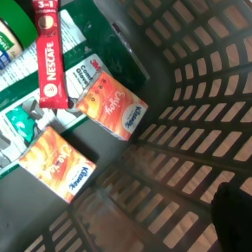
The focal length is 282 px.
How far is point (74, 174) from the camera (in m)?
0.311
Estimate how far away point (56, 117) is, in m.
0.338
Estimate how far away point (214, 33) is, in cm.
28.4
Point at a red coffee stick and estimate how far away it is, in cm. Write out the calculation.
Position in the image: (48, 46)
Edge pixels: (36, 48), (61, 46)
Size in the image = √((61 − 36)² + (48 − 46)²) = 25 px
Real size ≈ 3.0 cm
Depth = focal length × real size ÷ size in the image = 282 × 3.0 ÷ 25 = 33.8 cm
